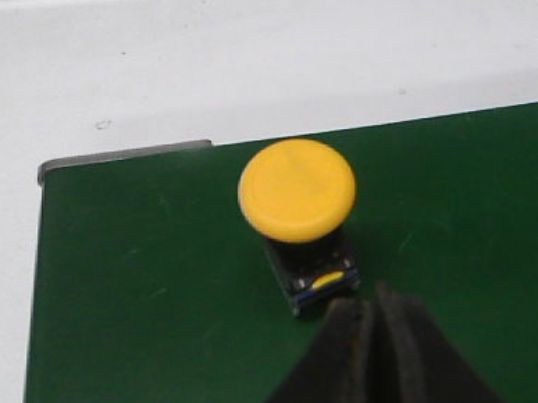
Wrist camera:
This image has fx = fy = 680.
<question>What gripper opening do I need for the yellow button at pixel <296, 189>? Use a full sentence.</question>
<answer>The real-world width of the yellow button at pixel <296, 189> is close to 39mm.</answer>
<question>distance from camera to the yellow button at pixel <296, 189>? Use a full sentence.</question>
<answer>Judging by eye, the yellow button at pixel <296, 189> is 228mm from the camera.</answer>
